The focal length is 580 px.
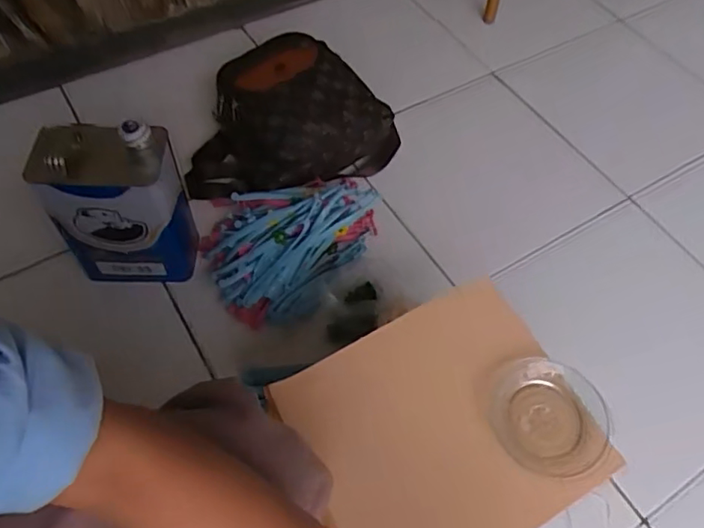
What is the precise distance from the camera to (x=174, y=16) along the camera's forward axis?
1114 mm

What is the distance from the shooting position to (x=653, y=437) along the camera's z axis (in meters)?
0.83

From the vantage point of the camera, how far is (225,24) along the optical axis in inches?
47.05

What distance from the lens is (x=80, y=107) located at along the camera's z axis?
1105 mm

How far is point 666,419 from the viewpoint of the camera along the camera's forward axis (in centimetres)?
84.0

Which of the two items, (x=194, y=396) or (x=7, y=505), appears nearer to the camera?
(x=7, y=505)

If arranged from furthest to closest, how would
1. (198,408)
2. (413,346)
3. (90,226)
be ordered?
(90,226) → (413,346) → (198,408)

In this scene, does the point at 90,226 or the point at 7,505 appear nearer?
the point at 7,505

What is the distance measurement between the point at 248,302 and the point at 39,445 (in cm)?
60.6

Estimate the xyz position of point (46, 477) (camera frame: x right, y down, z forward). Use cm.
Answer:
(-13.8, 9.6, 26.2)

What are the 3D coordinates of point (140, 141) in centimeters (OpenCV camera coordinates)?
(-26.6, -15.4, 72.2)

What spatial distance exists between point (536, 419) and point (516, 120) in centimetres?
76.5

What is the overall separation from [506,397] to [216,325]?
0.48m

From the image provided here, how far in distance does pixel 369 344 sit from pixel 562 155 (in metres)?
0.79

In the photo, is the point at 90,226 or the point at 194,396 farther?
the point at 90,226

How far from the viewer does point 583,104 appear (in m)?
1.20

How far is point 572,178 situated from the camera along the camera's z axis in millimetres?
1208

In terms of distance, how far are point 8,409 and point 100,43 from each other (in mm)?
991

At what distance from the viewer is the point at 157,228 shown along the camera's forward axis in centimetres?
78.1

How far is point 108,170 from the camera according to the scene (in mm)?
748

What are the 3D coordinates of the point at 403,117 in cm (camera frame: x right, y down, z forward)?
(10.4, -29.8, 116.0)

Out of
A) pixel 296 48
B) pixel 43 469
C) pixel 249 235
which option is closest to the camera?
pixel 43 469

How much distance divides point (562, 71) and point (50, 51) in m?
1.00
